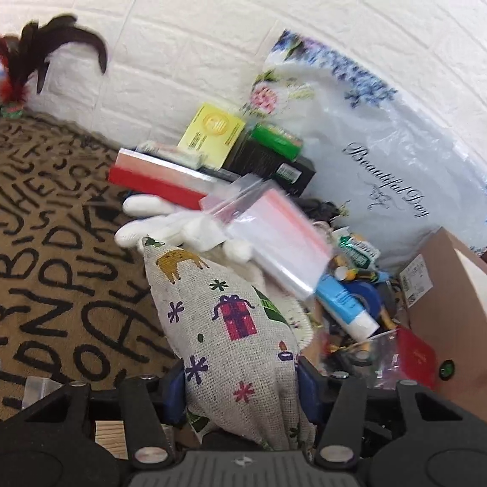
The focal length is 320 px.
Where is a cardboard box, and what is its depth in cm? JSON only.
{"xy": [476, 322], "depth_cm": 29.8}
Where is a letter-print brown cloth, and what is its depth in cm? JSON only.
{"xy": [2, 237], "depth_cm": 22.5}
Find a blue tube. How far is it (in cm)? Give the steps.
Pixel: (345, 305)
Endpoints: (333, 318), (356, 298)
Size in pixels = √((356 − 333)² + (318 − 298)²) = 30 px
Physical size ≈ 3.1 cm
Depth = focal length × physical size / size in pixels = 320 × 3.1 / 30 = 33.1 cm
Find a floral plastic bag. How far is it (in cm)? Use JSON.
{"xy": [387, 170], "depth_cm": 40.0}
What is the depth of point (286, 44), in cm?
31.3
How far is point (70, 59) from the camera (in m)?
0.341
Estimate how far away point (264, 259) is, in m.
0.274
